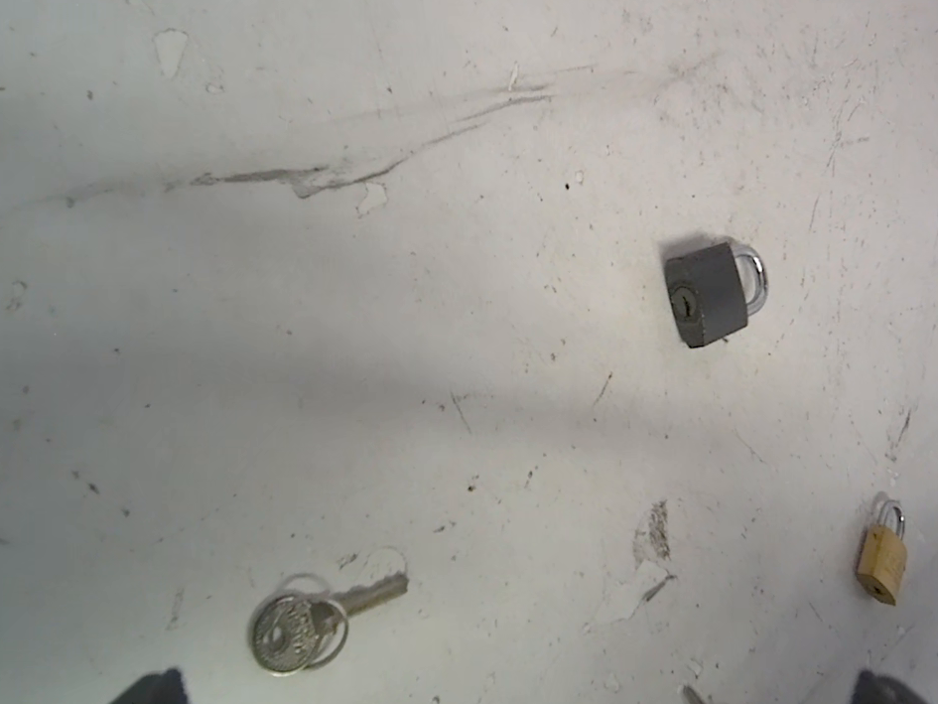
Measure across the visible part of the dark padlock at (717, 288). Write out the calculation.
Real size ≈ 3.2 cm
Opposite edges: (703, 246), (733, 333)
Size in pixels = √((733 - 703)² + (333 - 246)²) = 92 px
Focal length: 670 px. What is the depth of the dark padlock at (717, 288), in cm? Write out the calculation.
Distance = focal length · real size / size in pixels = 670 · 3.2 / 92 = 23.3 cm
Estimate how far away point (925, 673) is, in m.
0.330
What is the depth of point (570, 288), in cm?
22.0
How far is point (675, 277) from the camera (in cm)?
24.2
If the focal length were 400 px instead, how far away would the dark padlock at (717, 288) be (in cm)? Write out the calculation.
Distance = focal length · real size / size in pixels = 400 · 3.2 / 92 = 13.9 cm
